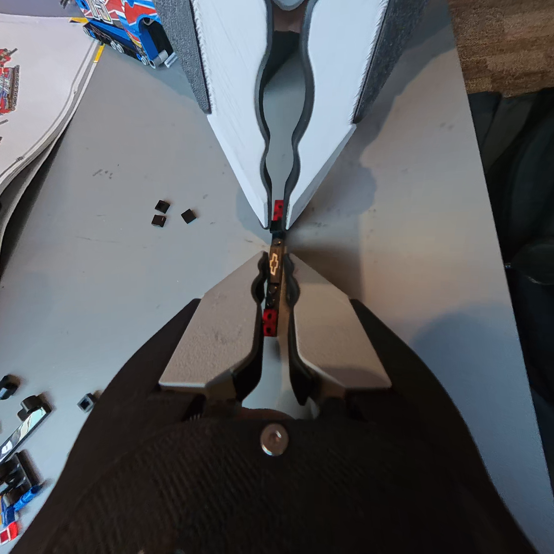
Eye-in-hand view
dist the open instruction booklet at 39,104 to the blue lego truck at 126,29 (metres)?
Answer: 0.106 m
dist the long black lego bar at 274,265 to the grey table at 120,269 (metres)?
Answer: 0.114 m
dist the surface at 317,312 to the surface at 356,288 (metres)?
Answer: 0.067 m
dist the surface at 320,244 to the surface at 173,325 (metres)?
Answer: 0.105 m
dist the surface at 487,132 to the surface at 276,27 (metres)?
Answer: 0.253 m
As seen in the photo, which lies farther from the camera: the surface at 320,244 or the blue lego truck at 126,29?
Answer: the blue lego truck at 126,29
